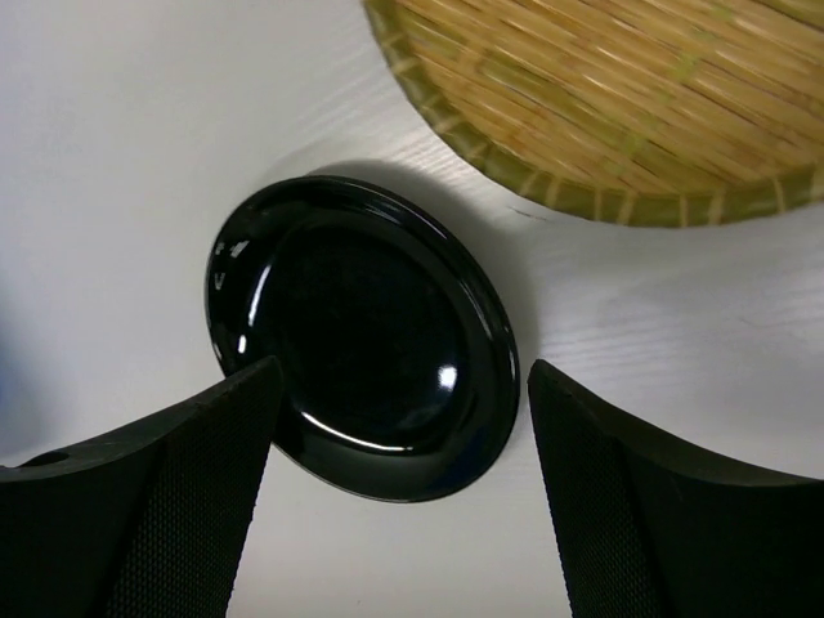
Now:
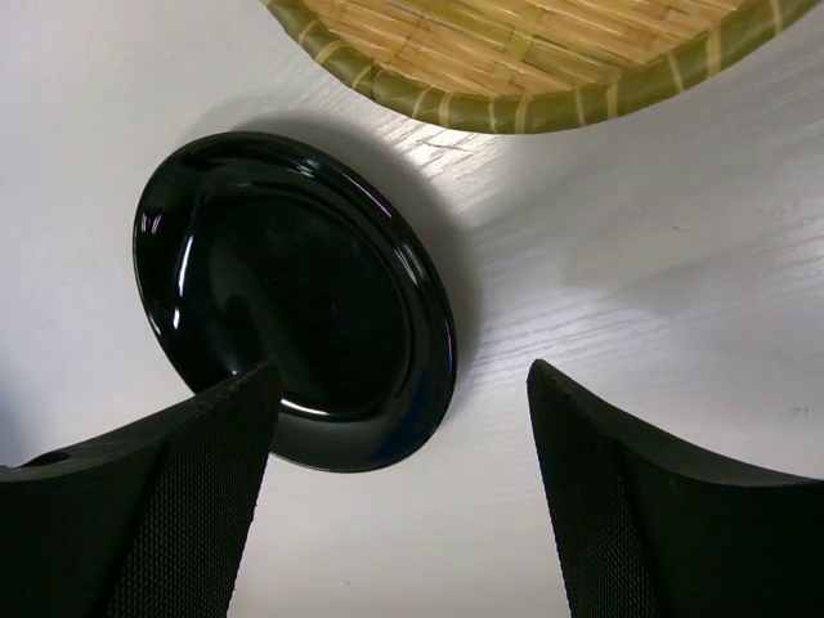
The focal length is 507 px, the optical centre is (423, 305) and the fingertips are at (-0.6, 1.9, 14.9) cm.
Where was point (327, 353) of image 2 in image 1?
[386, 388]
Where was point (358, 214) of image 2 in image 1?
[439, 263]
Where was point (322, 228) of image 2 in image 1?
[400, 272]
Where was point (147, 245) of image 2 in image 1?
[224, 268]
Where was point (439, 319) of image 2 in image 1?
[508, 372]
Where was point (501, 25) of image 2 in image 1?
[615, 125]
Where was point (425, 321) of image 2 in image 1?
[494, 372]
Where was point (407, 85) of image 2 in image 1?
[518, 165]
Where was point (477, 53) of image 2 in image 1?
[589, 146]
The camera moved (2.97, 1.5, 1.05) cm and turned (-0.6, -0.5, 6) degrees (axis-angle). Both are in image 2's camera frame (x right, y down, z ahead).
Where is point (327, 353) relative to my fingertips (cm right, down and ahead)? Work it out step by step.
Match in image 1: (386, 388)
Lens distortion: small
With the camera's turn undone = (386, 388) rotated by (0.6, 0.5, -6) degrees = (399, 386)
Parallax in x = 399 - 327 = 72 px
Pixels from centre = 399 - 423 = -24 px
Depth = (focal length × move right - pixels from centre × move ahead) / parallax = (507 × 2.97 - (-24) × 1.05) / 72 = (1505.79 - (-25.2)) / 72 = 1530.99 / 72 = 21.3 cm
Right of the camera = (x - centre x) × depth / focal length = (327 - 423) × 21.3 / 507 = -4.0 cm
Down from the camera = (y - centre y) × depth / focal length = (353 - 305) × 21.3 / 507 = 2.0 cm
Offset = (right, down, depth) - fingertips = (-4.0, 2.0, 21.3) - (-0.6, 1.9, 14.9) = (-3.4, 0.1, 6.4) cm
Between the fingers? no
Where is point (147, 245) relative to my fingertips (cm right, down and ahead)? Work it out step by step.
Match in image 1: (224, 268)
Lens distortion: small
With the camera's turn undone = (224, 268) rotated by (0.6, 0.5, -6) degrees = (226, 284)
Parallax in x = 226 - 147 = 79 px
Pixels from centre = 226 - 423 = -197 px
Depth = (focal length × move right - pixels from centre × move ahead) / parallax = (507 × 2.97 - (-197) × 1.05) / 79 = (1505.79 - (-206.85)) / 79 = 1712.64 / 79 = 21.7 cm
Right of the camera = (x - centre x) × depth / focal length = (147 - 423) × 21.7 / 507 = -11.8 cm
Down from the camera = (y - centre y) × depth / focal length = (245 - 305) × 21.7 / 507 = -2.6 cm
Offset = (right, down, depth) - fingertips = (-11.8, -2.6, 21.7) - (-0.6, 1.9, 14.9) = (-11.2, -4.5, 6.8) cm
Between the fingers? no
